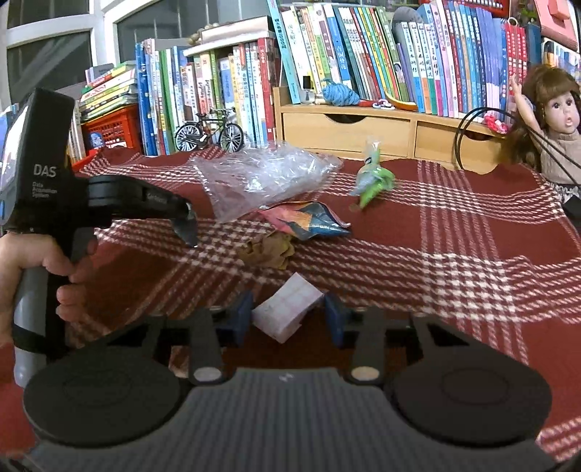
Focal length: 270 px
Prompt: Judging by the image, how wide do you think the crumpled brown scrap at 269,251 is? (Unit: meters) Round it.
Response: 0.03 m

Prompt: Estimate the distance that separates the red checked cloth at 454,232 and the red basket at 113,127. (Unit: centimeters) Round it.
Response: 76 cm

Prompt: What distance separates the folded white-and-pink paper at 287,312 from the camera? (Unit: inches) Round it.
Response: 5 in

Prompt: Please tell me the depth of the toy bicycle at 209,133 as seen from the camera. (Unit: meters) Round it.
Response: 0.55 m

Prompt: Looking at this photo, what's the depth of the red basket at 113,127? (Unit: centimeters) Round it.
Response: 57 cm

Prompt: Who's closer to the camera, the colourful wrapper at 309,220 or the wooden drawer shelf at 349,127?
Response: the colourful wrapper

